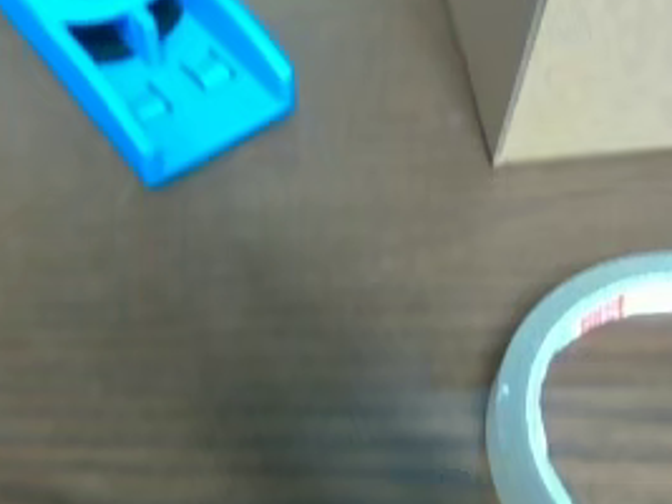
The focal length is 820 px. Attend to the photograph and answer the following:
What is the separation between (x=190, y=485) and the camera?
0.184 meters

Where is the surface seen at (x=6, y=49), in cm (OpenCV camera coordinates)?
(-11.1, -6.8, 26.7)

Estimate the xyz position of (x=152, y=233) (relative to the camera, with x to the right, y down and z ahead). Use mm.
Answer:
(-52, -5, 226)

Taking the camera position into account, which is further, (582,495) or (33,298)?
(33,298)

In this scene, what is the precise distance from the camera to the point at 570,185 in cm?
24.1

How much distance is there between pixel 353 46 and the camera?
27.1cm

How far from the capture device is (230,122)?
240 mm

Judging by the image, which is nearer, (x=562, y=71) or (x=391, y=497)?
(x=391, y=497)

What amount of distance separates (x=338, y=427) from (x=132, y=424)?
0.050 metres

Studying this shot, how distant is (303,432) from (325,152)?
88 millimetres

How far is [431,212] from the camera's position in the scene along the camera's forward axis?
233 mm

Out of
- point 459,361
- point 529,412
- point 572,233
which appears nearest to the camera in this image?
point 529,412

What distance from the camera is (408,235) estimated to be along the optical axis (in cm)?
22.8

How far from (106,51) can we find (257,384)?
0.380 ft

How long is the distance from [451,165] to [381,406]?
0.079 m

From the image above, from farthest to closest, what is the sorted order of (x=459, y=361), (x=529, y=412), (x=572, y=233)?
1. (x=572, y=233)
2. (x=459, y=361)
3. (x=529, y=412)

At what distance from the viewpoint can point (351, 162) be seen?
0.796ft

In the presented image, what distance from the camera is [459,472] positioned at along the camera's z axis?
0.190m

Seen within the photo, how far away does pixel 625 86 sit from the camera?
0.225m

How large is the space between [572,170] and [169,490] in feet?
0.465

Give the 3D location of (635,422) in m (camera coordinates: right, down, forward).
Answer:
(0.068, 0.040, 0.200)

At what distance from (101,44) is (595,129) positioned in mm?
142

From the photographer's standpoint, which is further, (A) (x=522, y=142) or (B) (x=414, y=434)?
(A) (x=522, y=142)
